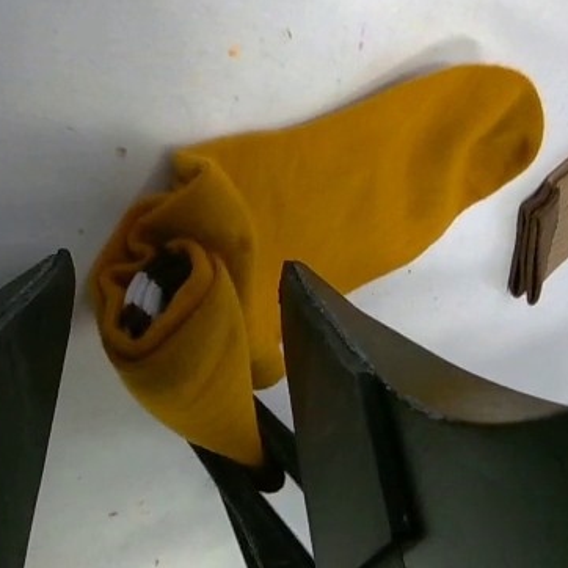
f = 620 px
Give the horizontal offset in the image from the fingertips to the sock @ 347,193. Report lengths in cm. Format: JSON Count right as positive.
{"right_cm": 5.8}
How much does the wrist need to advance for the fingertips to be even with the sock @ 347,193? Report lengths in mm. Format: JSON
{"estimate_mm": 61}
